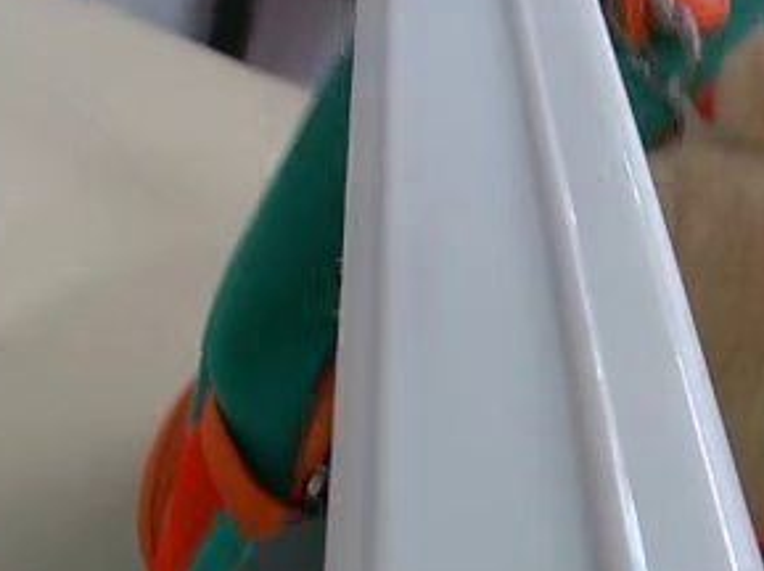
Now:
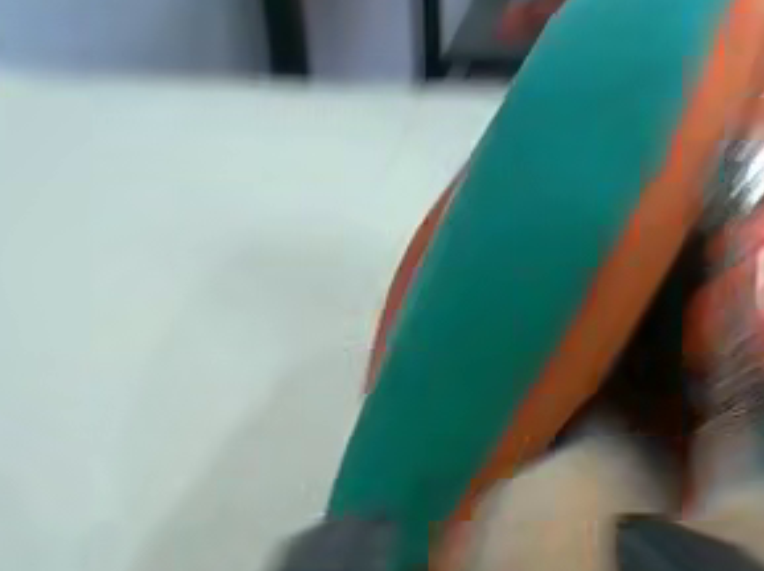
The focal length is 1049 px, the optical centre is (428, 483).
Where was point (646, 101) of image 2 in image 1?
out of view
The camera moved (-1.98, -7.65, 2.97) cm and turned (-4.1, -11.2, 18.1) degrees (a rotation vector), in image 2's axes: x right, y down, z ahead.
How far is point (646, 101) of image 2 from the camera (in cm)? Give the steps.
Same point in image 1: out of view, so can't triangulate
Estimated depth ≈ 11.4 cm
